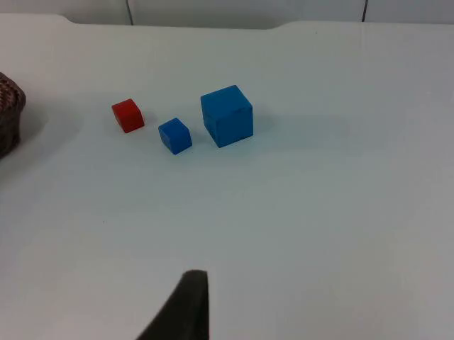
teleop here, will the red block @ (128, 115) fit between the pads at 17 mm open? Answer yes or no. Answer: No
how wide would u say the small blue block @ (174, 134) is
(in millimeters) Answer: 38
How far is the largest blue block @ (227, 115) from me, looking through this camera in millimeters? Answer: 513
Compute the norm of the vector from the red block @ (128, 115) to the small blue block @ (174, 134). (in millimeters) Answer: 76
